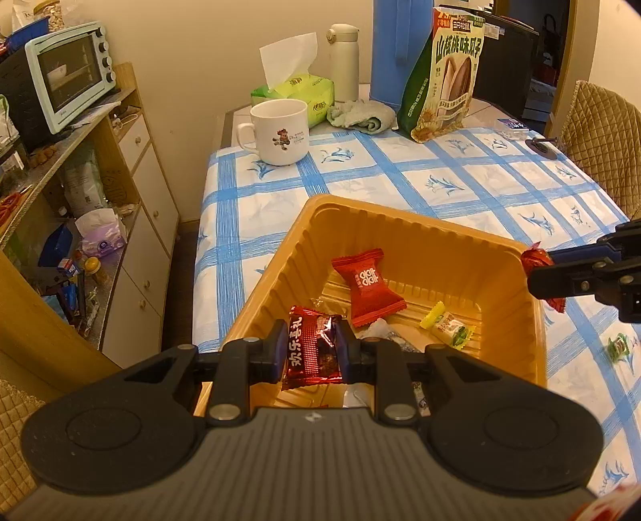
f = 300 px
> whether the yellow-green wrapped sweet @ column 449, row 325 is farther from the viewer than the dark red foil snack @ column 311, row 345
1) No 2) Yes
2
> How far is the blue thermos @ column 397, row 48 from me, looking through this camera?
1) 0.225 m 2) 0.450 m
2
> Tell me how far into the scene the surface at column 507, row 387 sits, measured from the camera.
1) 0.127 m 2) 0.059 m 3) 0.028 m
2
